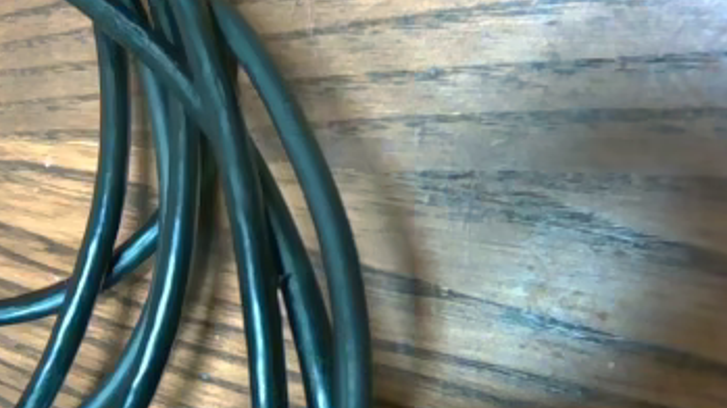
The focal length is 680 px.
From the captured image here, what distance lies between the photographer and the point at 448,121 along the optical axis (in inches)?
3.63

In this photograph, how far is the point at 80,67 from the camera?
0.119 metres

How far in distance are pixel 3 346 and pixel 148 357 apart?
0.179 feet

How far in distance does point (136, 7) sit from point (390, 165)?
0.156 feet

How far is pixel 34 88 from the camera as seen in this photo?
124mm

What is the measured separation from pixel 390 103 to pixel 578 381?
0.043 m

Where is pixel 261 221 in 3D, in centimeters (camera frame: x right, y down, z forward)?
(-1.3, 0.2, 8.5)

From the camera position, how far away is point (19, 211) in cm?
12.5

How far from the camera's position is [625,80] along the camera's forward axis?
8.4 cm

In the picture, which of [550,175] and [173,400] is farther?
[173,400]

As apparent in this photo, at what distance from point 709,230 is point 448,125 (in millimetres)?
32

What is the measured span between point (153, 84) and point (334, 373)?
0.052 m

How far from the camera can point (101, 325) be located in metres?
0.116

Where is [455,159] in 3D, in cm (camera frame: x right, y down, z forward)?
(1.2, -0.6, 9.2)

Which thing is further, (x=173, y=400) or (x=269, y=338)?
(x=173, y=400)

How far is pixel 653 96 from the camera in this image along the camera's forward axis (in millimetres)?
83

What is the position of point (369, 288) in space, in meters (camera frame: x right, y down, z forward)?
(0.001, 0.012, 0.096)

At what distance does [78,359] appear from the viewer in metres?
0.118

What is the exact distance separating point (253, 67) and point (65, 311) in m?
0.049

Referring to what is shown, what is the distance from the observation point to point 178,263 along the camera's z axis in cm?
9.4
